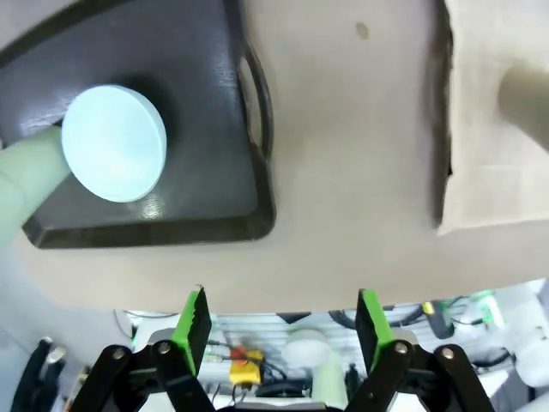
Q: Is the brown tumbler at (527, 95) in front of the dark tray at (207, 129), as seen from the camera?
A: yes
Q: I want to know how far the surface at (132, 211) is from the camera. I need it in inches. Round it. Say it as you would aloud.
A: fourteen inches
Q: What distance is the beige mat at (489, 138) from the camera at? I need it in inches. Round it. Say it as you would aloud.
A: eleven inches
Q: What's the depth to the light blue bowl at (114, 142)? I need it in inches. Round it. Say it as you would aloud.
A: ten inches
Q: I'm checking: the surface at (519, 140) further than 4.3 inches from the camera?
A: yes
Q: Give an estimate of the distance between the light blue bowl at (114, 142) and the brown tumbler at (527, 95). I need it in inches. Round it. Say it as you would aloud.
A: fifteen inches
